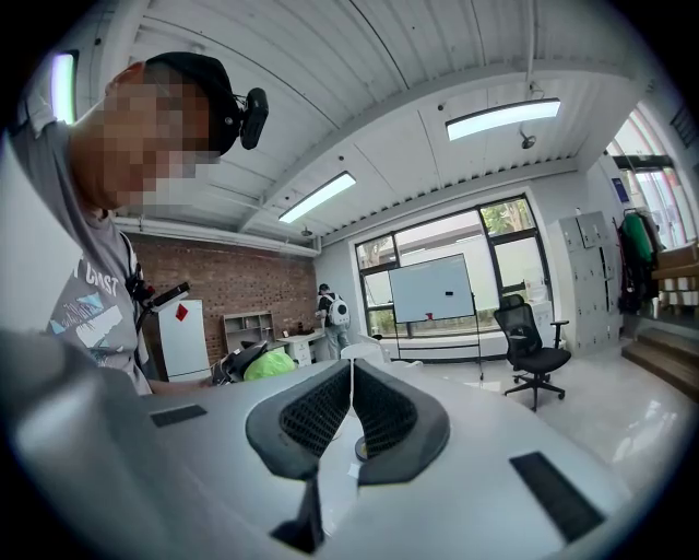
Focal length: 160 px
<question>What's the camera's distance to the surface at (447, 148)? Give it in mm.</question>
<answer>About 1492 mm.</answer>
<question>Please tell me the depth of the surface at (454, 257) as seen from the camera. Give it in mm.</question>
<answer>About 2109 mm.</answer>
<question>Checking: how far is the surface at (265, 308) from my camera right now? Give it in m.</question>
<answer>About 2.895 m.</answer>
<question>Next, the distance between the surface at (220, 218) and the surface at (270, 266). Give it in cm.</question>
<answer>About 130.5 cm.</answer>
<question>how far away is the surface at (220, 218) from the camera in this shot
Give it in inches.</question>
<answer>About 88.7 in.</answer>
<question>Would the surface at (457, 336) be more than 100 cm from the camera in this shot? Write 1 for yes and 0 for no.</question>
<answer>1</answer>
